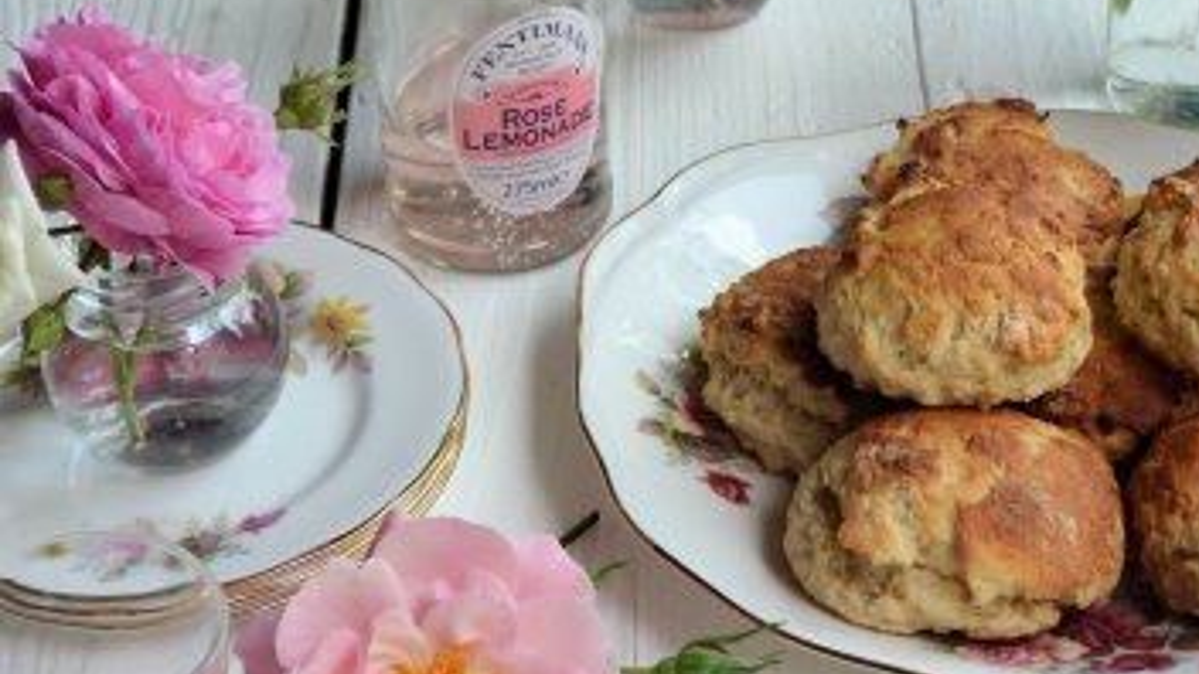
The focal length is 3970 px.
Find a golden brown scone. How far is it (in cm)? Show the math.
Pixel: (958, 525)
Opposite edges: (788, 525), (1122, 522)
Span in pixels = √((1122 - 788)² + (525 - 522)²) = 334 px
Actual span ≈ 7.7 cm
Distance from the camera = focal length · actual span / span in pixels = 3970 · 7.7 / 334 = 91.5 cm
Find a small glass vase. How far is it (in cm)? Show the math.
Pixel: (168, 362)
Opposite edges: (45, 386), (287, 342)
Span in pixels = √((287 - 45)² + (386 - 342)²) = 246 px
Actual span ≈ 6.1 cm
Distance from the camera = focal length · actual span / span in pixels = 3970 · 6.1 / 246 = 98.4 cm
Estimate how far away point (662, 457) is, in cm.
97.6
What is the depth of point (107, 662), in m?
0.883
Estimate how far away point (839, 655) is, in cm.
91.0
